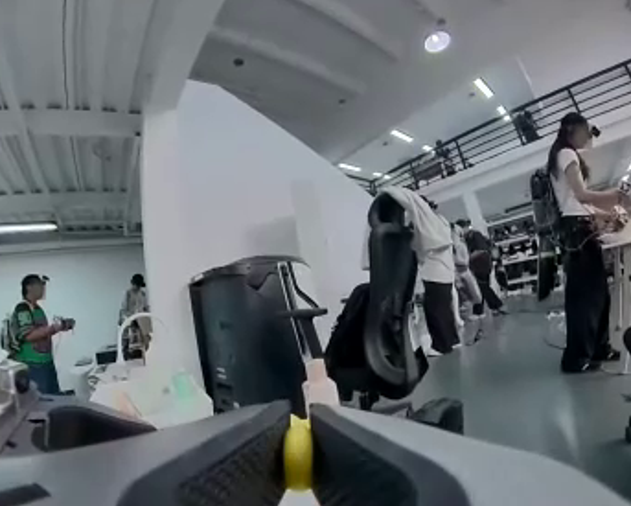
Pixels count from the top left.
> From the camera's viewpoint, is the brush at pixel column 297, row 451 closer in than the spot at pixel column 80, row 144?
Yes.
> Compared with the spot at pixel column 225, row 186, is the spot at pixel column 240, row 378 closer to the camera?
Yes.
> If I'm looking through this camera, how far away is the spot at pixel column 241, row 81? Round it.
Its depth is about 18 feet.
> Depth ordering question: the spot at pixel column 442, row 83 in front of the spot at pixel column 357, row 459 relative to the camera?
No.
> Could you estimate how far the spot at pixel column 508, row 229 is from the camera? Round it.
About 17 feet from the camera.
